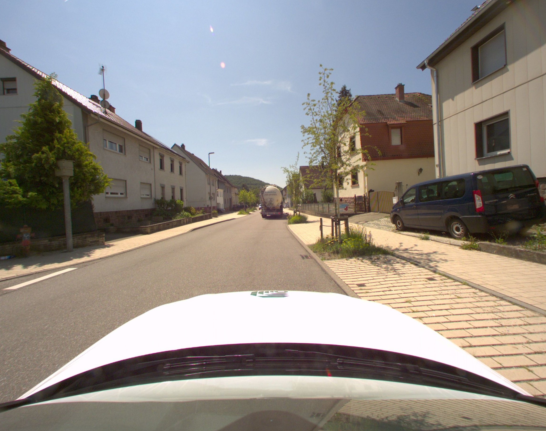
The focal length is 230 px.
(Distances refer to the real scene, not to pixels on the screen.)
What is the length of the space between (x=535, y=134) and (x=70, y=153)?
15.4m

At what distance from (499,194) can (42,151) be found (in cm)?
1484

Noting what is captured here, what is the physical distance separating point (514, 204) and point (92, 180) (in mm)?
14588

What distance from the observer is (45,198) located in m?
7.84

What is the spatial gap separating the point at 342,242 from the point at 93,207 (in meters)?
9.96

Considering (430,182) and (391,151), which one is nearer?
(430,182)

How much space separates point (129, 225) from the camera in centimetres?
1499

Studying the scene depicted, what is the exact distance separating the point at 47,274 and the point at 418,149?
21819 mm

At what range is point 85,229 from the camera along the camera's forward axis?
9.06 meters

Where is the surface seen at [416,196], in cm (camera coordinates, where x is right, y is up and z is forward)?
(509, 69, 831)

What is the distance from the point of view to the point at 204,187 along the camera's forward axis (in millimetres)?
38196

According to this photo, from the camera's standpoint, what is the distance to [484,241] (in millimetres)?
5896

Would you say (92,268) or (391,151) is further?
(391,151)

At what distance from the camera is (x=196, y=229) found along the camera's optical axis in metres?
16.3

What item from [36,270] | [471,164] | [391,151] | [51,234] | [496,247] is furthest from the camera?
[391,151]

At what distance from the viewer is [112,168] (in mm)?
14945

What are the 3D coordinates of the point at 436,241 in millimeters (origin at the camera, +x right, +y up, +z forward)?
(5097, -784, 7380)

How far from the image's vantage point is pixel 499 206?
6138mm

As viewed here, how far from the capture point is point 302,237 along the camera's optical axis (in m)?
10.7

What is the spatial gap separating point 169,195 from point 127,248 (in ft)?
52.2

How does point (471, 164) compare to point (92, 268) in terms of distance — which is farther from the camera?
point (471, 164)

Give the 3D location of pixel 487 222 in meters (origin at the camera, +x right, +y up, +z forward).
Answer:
(5.54, -0.17, 6.14)

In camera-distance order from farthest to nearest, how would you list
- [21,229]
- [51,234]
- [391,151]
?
[391,151] > [51,234] > [21,229]
